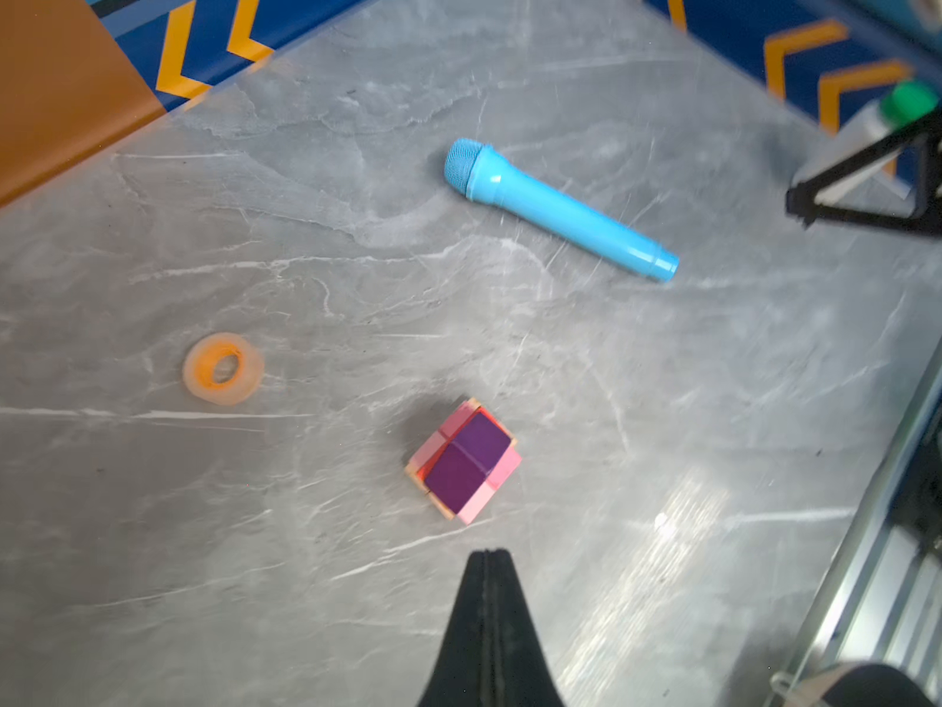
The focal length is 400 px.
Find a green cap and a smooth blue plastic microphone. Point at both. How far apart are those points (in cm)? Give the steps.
Green cap: at (911, 101), depth ≈ 33.3 cm
Smooth blue plastic microphone: at (483, 175), depth ≈ 36.0 cm
Offset in the image plane ≈ 36.4 cm
Depth offset = 36.0 - 33.3 = 2.7 cm
Total distance = √(offset in the image plane² + depth offset²) = √(36.4² + 2.7²) = 36.5 cm
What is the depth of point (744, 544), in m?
0.316
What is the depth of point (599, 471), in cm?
32.4
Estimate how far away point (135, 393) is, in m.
0.313
